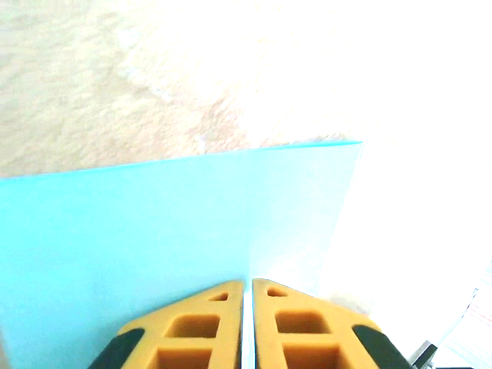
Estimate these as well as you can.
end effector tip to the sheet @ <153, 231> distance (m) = 0.042
